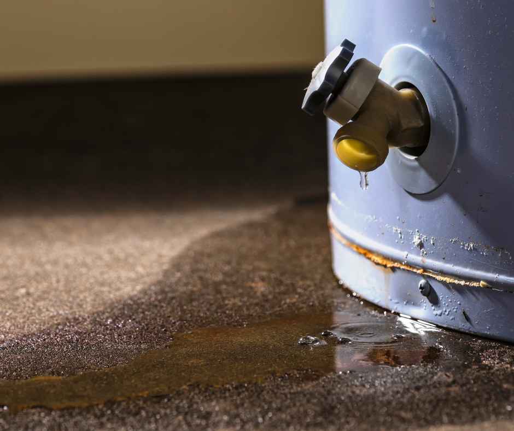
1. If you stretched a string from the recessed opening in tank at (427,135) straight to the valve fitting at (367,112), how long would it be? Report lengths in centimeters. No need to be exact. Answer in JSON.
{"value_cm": 4}
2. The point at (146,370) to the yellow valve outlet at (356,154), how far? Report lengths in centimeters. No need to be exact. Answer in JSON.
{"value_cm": 16}
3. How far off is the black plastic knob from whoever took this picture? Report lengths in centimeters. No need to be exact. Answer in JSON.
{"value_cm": 57}
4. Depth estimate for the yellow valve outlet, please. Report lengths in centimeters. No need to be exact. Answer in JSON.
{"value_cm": 59}
